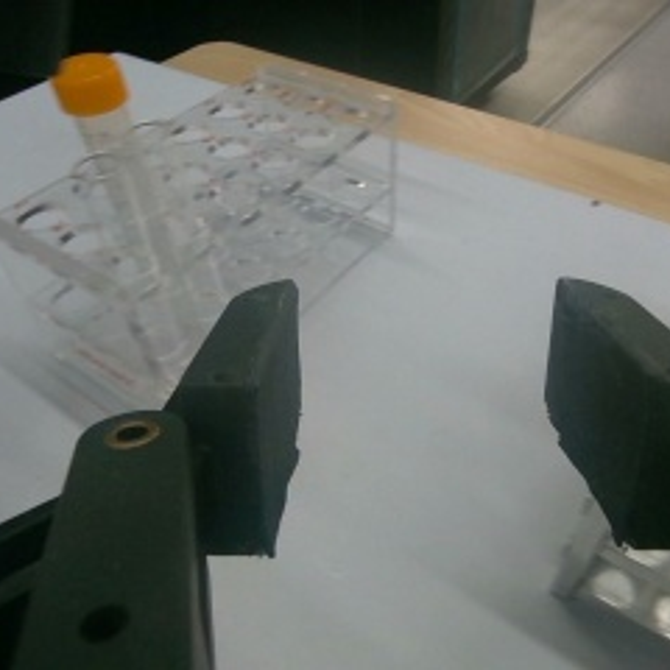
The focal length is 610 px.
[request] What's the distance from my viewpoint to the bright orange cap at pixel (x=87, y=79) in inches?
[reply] roughly 7.0 inches
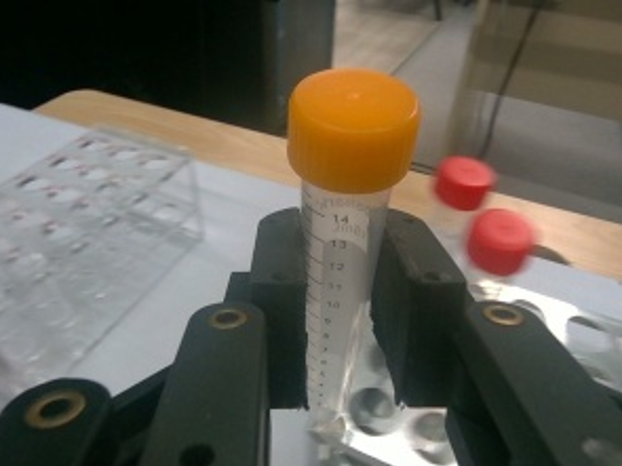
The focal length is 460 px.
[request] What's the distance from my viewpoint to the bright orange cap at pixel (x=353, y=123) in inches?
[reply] roughly 2.6 inches
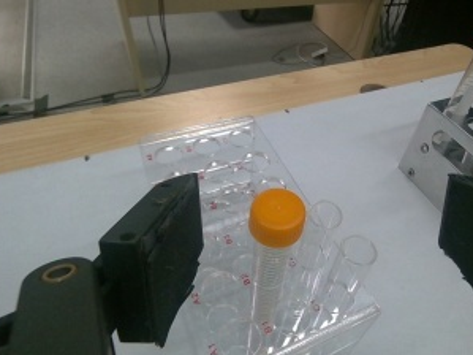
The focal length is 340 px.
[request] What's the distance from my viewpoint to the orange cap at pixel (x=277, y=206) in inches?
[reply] roughly 5.0 inches
